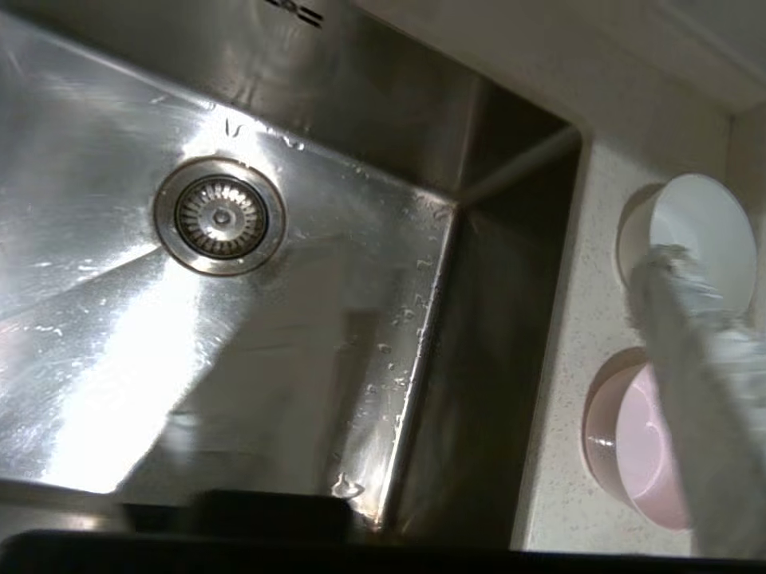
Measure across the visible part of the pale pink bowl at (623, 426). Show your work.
True size ~ 10.3 cm
Edges: (612, 376), (643, 514)
Apparent size = sqrt((643 - 612)**2 + (514 - 376)**2) = 141 px
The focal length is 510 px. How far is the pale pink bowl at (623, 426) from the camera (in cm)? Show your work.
Distance = focal length * true size / apparent size = 510 * 10.3 / 141 = 37.3 cm
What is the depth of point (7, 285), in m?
0.426
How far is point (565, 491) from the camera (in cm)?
36.6
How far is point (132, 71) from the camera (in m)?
0.486
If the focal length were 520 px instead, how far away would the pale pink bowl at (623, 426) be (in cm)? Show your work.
Distance = focal length * true size / apparent size = 520 * 10.3 / 141 = 38.0 cm
